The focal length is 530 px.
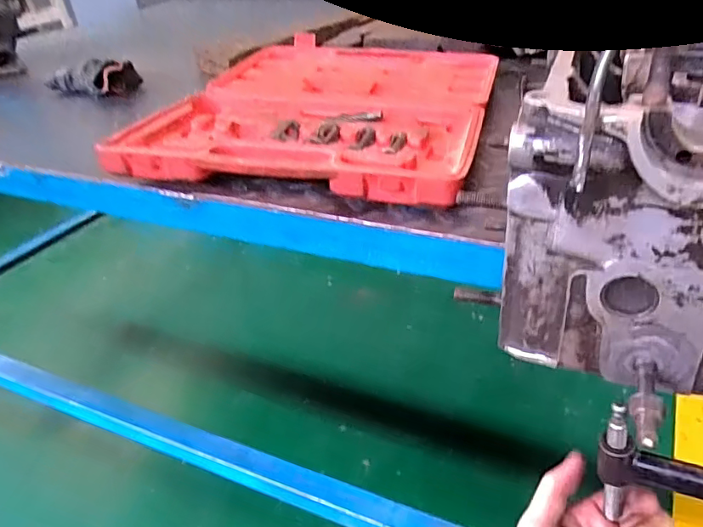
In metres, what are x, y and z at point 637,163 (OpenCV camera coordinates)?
(0.105, -0.037, 0.190)

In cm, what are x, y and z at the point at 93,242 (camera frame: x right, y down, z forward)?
(-74.7, -6.1, 157.5)

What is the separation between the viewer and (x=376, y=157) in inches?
17.75

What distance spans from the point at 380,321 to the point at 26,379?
0.784m

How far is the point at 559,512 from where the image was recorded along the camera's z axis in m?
0.366

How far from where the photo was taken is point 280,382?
1.248 m

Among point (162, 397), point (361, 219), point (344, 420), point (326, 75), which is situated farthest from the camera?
point (162, 397)

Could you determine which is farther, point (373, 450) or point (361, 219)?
point (373, 450)

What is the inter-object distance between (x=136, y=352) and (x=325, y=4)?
3.435 feet

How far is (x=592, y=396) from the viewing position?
112.8cm

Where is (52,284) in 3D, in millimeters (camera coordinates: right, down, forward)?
(-789, 55, 1438)

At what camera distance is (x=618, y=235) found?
0.215 m

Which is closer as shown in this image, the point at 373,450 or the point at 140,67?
the point at 140,67

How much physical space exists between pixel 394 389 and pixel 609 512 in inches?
32.05

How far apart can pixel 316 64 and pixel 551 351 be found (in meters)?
0.587

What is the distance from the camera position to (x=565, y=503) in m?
0.374

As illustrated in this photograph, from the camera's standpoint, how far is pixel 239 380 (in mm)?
1274

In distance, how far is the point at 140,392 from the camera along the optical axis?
1.484 m

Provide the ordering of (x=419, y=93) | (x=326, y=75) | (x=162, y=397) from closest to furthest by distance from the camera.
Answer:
(x=419, y=93)
(x=326, y=75)
(x=162, y=397)

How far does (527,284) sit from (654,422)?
0.079 m

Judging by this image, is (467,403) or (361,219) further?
(467,403)

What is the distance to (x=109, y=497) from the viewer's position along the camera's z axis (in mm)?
1056

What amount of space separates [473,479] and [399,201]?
741mm
